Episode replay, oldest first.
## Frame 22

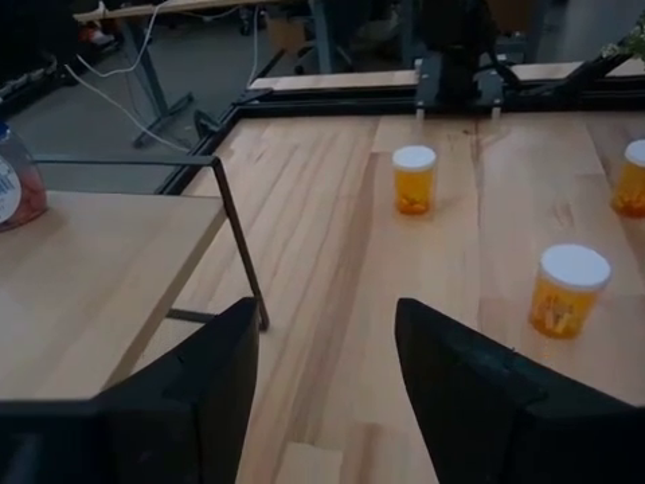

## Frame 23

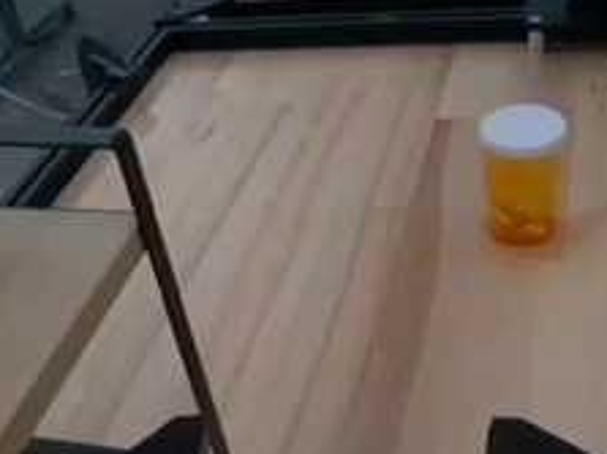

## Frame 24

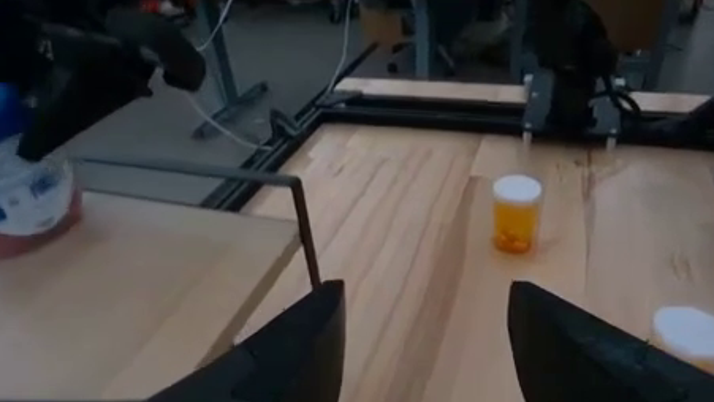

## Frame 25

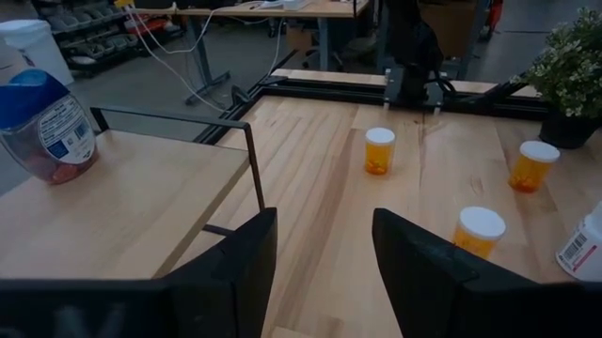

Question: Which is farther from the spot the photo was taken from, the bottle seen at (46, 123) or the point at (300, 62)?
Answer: the point at (300, 62)

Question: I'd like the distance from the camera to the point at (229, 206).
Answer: about 465 mm

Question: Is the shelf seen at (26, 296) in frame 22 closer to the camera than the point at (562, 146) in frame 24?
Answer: yes

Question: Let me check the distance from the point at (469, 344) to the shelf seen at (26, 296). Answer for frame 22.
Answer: about 268 mm

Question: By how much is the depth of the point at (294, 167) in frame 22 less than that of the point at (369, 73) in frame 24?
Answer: 2828 mm

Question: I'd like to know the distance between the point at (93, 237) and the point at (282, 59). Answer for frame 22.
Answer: about 3646 mm

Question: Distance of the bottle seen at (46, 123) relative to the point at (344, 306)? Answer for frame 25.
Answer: about 331 mm

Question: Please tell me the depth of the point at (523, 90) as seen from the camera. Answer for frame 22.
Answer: about 668 mm

